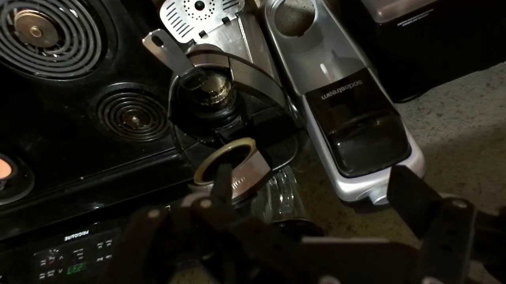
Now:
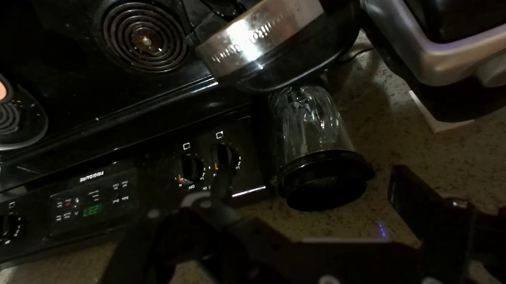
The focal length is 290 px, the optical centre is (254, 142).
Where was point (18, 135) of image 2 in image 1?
[6, 191]
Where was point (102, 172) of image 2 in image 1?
[87, 231]
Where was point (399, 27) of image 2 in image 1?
[324, 158]
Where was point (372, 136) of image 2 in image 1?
[324, 197]
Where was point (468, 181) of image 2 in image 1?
[396, 238]
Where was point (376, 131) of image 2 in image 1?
[328, 193]
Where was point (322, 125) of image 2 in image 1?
[281, 198]
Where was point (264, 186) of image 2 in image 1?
hidden
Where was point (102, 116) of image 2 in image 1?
[86, 176]
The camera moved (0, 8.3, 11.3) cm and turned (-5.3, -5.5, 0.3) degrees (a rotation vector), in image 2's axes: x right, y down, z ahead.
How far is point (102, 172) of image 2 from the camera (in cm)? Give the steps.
Same point in image 1: (87, 231)
Lens distortion: small
Corrected for the turn = (87, 231) rotated by (5.3, 5.5, -0.3) degrees = (126, 200)
Parallax in y = 200 - 172 = 28 px
Pixels from centre = 200 - 142 = 58 px
Depth = (focal length × move down - pixels from centre × move ahead) / parallax = (290 × 8.3 - 58 × 11.3) / 28 = (2407 - 655.4) / 28 = 1751.6 / 28 = 62.6 cm
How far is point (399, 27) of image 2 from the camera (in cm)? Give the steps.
Same point in image 1: (324, 158)
Lens distortion: small
Corrected for the turn = (324, 158) rotated by (5.3, 5.5, -0.3) degrees = (354, 131)
Parallax in y = 131 - 27 = 104 px
Pixels from centre = 131 - 142 = -11 px
Depth = (focal length × move down - pixels from centre × move ahead) / parallax = (290 × 8.3 - (-11) × 11.3) / 104 = (2407 - (-124.3)) / 104 = 2531.3 / 104 = 24.3 cm
